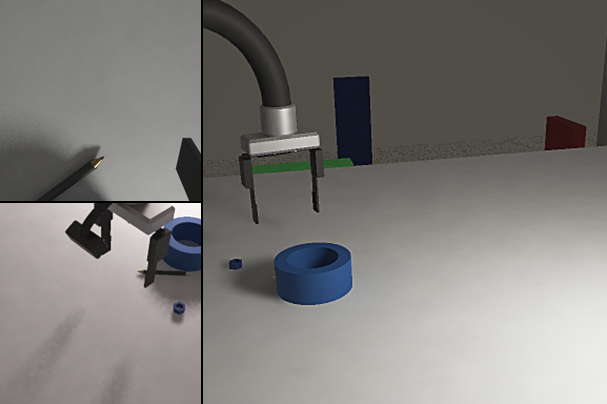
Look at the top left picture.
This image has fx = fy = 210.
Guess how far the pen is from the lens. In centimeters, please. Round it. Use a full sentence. Along the camera's viewing axis, the pen is 19 centimetres out.
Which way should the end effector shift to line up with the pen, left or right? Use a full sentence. The side of the gripper that the pen is on is the left.
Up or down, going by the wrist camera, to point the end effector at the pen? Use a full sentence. To aim directly at the pen, the end effector must shift, in its own camera frame, down.
